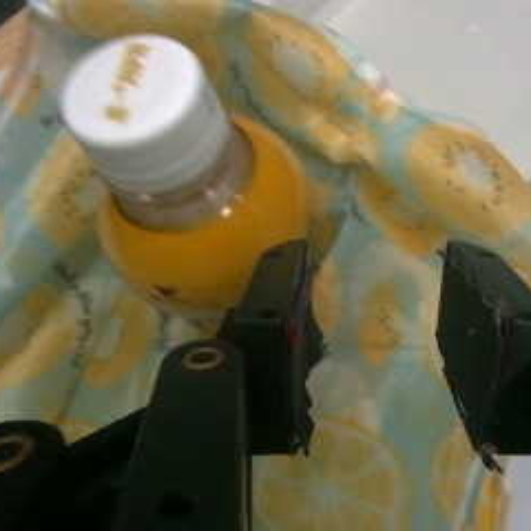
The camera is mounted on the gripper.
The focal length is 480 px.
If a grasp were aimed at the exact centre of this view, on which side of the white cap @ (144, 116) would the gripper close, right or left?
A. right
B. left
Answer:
A
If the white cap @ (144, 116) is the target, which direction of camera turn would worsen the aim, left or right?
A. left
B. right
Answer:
B
